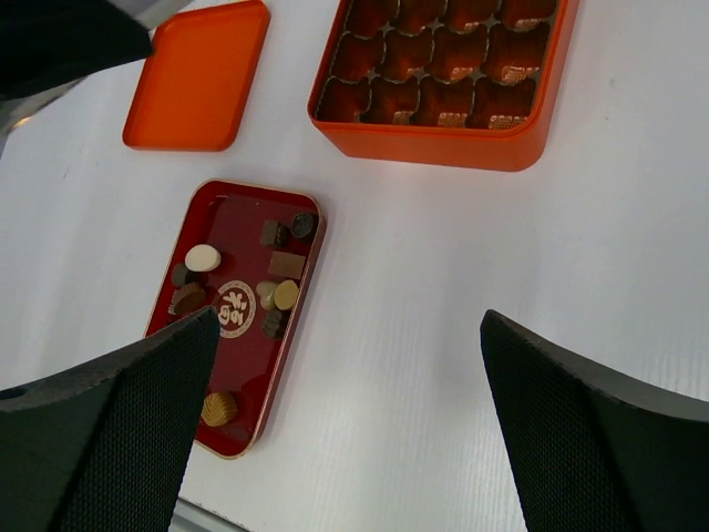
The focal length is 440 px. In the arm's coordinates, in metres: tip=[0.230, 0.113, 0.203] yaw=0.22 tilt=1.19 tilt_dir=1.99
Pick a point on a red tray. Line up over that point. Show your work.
Red tray: pixel (227, 213)
Going straight down, the gripper lands at: (469, 354)
Gap right in the image ≈ -0.236 m
Gap up in the image ≈ 0.149 m
Image right, in the arm's axes = (cos(yaw), sin(yaw)) = (cos(0.22), sin(0.22)) = (0.976, 0.218)
Image up, in the arm's axes = (-sin(yaw), cos(yaw)) = (-0.218, 0.976)
Move = gap right × image right + gap up × image up = -0.236 × (0.976, 0.218) + 0.149 × (-0.218, 0.976) = (-0.263, 0.094) m
New position = tip + move = (0.230, 0.113) + (-0.263, 0.094) = (-0.033, 0.207) m
Distance to move = √((-0.263)² + 0.094²) = 0.279 m
Lined up already (within 0.02 m)? 0.279 ≥ 0.02, so no
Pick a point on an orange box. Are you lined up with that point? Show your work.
Orange box: pixel (481, 115)
Going straight down, the gripper lands at: (469, 354)
Gap right in the image ≈ 0.027 m
Gap up in the image ≈ 0.171 m
Image right, in the arm's axes = (cos(yaw), sin(yaw)) = (cos(0.22), sin(0.22)) = (0.976, 0.218)
Image up, in the arm's axes = (-sin(yaw), cos(yaw)) = (-0.218, 0.976)
Move = gap right × image right + gap up × image up = 0.027 × (0.976, 0.218) + 0.171 × (-0.218, 0.976) = (-0.011, 0.173) m
New position = tip + move = (0.230, 0.113) + (-0.011, 0.173) = (0.219, 0.286) m
Distance to move = √((-0.011)² + 0.173²) = 0.173 m
Lined up (within 0.02 m)? 0.173 ≥ 0.02, so no
